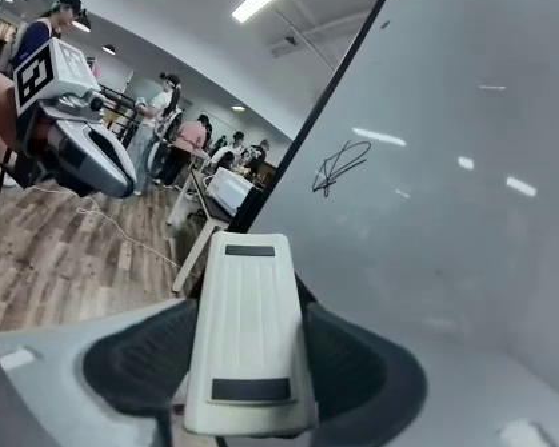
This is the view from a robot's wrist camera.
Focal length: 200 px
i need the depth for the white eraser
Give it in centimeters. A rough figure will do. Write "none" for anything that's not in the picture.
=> 9 cm
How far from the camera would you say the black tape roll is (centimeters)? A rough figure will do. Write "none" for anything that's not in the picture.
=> none
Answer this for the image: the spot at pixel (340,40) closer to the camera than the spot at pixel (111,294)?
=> no
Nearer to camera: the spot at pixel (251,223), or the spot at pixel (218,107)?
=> the spot at pixel (251,223)
